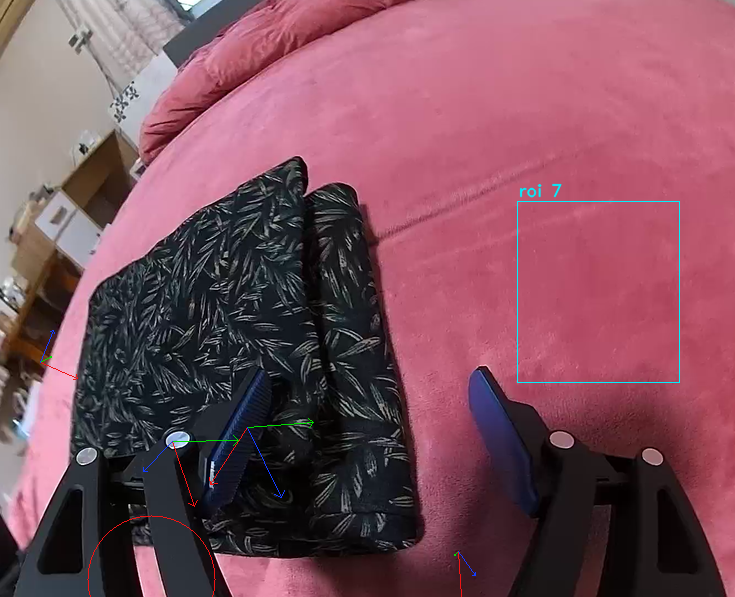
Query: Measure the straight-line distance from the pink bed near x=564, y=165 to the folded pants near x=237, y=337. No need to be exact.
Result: 197 mm
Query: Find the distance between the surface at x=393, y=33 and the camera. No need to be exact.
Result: 481 mm
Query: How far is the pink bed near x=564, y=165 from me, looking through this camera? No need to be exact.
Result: 163 mm
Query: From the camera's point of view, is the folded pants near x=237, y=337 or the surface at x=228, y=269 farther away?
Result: The surface at x=228, y=269
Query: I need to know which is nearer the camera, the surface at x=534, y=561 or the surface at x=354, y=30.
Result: The surface at x=534, y=561
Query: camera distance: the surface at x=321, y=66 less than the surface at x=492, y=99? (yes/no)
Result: No
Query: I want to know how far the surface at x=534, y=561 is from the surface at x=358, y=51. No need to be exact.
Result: 655 mm
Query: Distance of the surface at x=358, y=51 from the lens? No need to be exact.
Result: 486 mm
